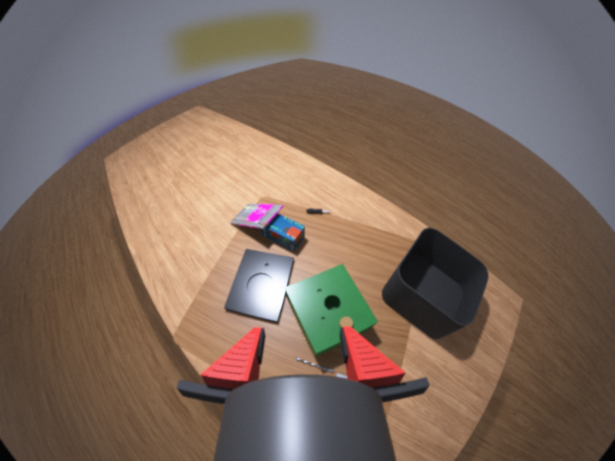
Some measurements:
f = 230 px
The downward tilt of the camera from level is 53°.
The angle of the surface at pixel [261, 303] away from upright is 90°.
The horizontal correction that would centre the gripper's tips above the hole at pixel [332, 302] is 9.8 cm.
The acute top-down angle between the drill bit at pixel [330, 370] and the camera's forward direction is 70°.
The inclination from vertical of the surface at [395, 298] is 0°.
